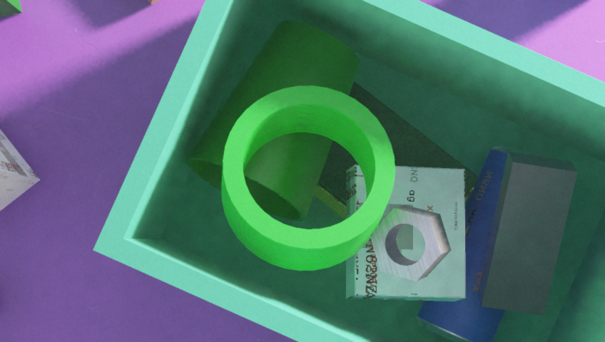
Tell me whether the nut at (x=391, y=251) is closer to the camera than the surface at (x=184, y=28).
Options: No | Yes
Yes

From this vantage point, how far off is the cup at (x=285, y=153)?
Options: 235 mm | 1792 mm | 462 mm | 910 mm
910 mm

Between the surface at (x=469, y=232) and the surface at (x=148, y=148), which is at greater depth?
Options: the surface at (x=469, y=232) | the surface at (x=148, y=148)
the surface at (x=469, y=232)

